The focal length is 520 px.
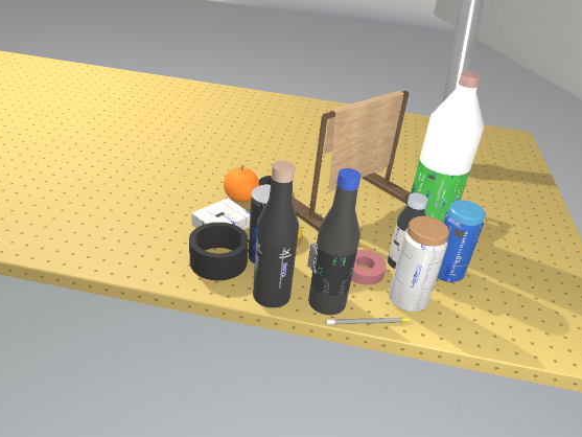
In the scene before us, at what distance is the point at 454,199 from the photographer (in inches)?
35.60

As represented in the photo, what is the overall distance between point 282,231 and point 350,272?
123mm

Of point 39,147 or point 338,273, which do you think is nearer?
point 338,273

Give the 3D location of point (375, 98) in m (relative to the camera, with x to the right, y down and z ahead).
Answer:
(0.154, -0.218, 0.951)

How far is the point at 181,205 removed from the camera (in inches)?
39.51

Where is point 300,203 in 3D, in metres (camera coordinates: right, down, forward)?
(0.019, -0.030, 1.025)

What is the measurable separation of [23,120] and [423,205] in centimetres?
96.8

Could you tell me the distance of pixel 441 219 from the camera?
36.35 inches

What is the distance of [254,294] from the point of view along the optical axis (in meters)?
0.803

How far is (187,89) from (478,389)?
1205 millimetres

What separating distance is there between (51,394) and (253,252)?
2.827 feet

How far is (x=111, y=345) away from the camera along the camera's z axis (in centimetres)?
151.2

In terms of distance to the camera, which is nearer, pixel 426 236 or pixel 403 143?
pixel 426 236

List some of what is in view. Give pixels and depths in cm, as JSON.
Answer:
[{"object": "jar", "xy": [418, 262], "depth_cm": 75.5}, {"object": "bottle", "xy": [449, 147], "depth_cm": 84.7}, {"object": "box", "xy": [222, 214], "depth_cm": 94.3}]

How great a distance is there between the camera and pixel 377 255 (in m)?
0.896

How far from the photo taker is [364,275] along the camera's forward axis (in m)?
0.849

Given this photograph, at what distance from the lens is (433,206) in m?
0.910

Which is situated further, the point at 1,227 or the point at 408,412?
the point at 408,412
